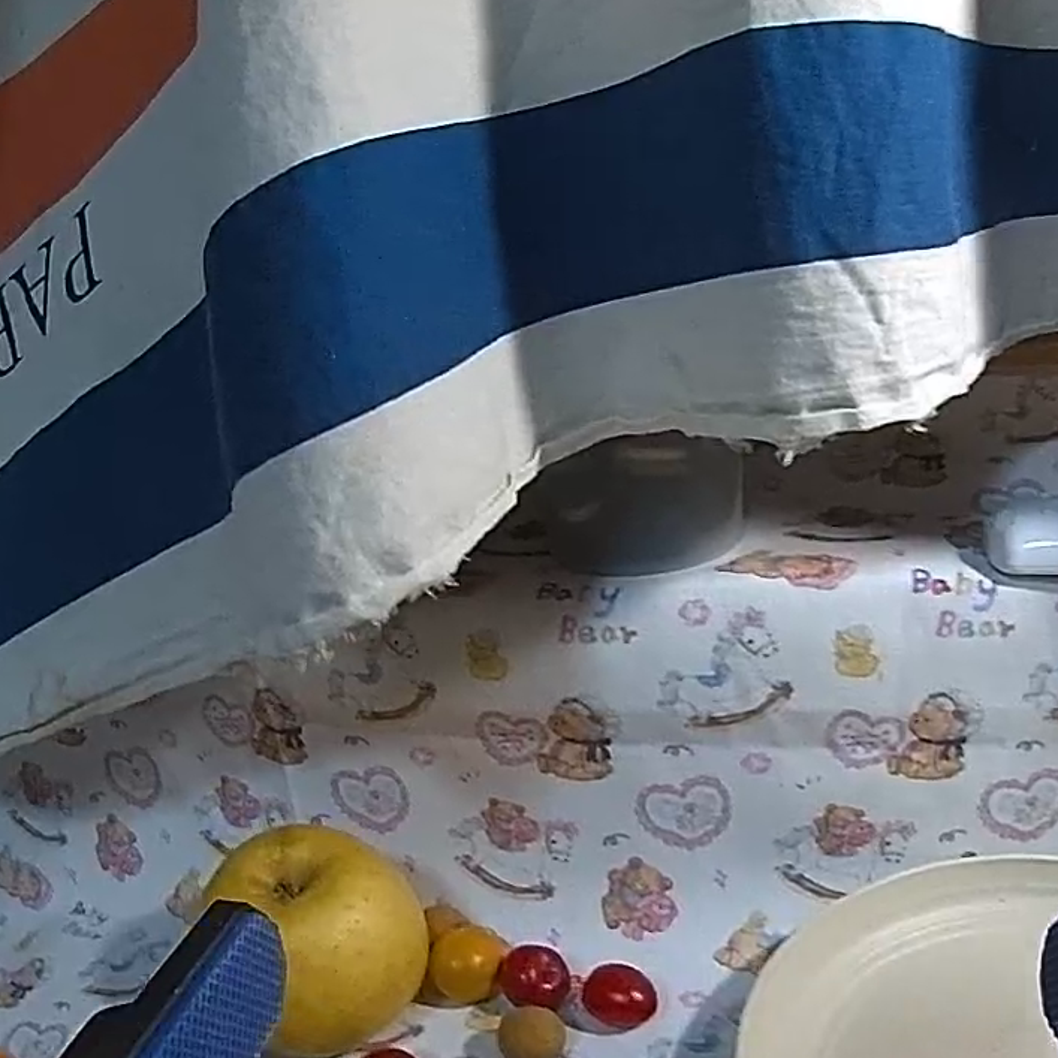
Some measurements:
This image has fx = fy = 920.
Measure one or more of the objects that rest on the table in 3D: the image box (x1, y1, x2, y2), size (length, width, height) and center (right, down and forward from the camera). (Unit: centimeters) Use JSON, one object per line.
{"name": "red cherry tomato", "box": [581, 962, 658, 1031], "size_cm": [2.4, 1.4, 1.8], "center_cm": [2.8, 16.7, 29.4]}

